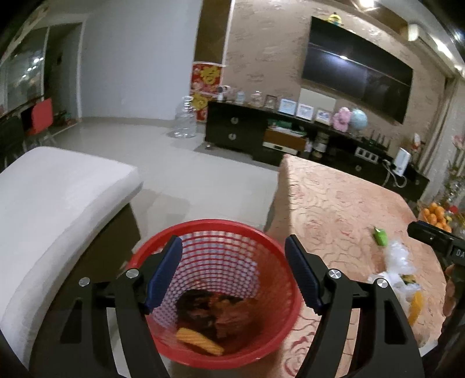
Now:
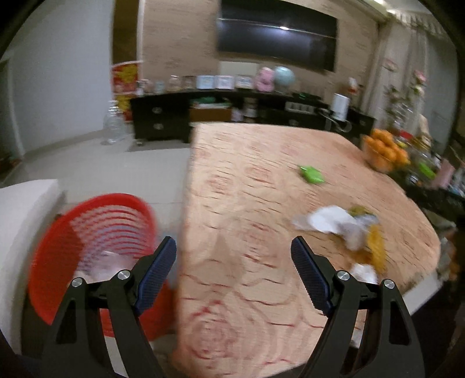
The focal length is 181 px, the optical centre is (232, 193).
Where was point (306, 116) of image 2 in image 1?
[370, 164]
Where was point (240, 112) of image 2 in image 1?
[311, 144]
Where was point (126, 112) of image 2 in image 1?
[199, 112]
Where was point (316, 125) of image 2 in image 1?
[376, 174]
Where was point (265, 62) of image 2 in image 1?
[342, 99]
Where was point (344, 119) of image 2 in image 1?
[402, 175]
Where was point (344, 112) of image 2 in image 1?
[404, 168]
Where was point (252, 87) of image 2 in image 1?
[329, 123]
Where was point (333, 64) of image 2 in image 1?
[403, 116]
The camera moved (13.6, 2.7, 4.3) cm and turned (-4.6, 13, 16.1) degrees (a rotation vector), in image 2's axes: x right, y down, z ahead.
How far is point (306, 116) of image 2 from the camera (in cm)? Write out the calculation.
Match in image 1: (370, 164)
Lens distortion: too large to triangulate
Depth ≈ 132.3 cm
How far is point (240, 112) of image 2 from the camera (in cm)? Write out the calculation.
Match in image 1: (311, 144)
Lens distortion: too large to triangulate
Depth ≈ 151.1 cm
